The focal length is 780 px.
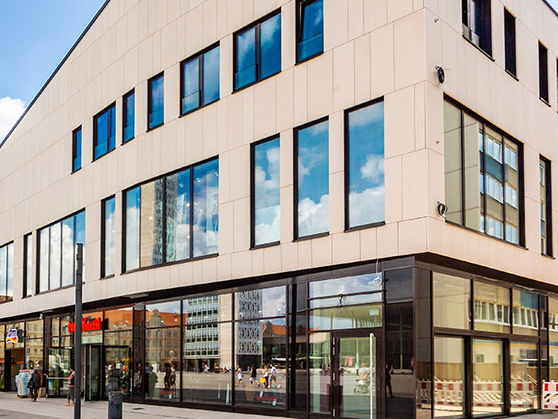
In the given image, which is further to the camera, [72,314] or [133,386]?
[72,314]

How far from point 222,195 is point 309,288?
4.87 m

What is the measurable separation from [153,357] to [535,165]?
571 inches

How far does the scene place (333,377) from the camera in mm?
20834

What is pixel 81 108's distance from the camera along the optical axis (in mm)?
35539

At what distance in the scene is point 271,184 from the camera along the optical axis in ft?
76.4

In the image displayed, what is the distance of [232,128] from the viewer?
24.8 metres

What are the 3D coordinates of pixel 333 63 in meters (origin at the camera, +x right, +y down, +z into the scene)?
(1.47, -3.99, 21.40)

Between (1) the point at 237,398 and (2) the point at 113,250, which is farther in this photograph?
(2) the point at 113,250

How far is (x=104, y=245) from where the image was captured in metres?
32.6

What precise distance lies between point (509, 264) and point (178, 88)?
12.5 metres

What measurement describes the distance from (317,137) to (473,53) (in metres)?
4.84

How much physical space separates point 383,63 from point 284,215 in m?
5.30

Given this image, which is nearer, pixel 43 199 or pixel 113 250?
pixel 113 250

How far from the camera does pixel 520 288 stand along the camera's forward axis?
24.8 meters

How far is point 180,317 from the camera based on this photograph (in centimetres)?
2672

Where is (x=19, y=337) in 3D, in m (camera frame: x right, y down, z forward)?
(-13.96, 6.91, 41.52)

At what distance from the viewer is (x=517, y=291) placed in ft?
80.9

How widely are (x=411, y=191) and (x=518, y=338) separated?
25.7 ft

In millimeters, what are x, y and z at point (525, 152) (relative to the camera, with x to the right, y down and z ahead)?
(7712, -1817, 25337)

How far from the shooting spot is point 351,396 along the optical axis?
20.3m

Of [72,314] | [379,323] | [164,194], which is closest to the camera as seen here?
[379,323]

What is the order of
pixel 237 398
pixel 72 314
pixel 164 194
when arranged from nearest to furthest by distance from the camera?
pixel 237 398 < pixel 164 194 < pixel 72 314
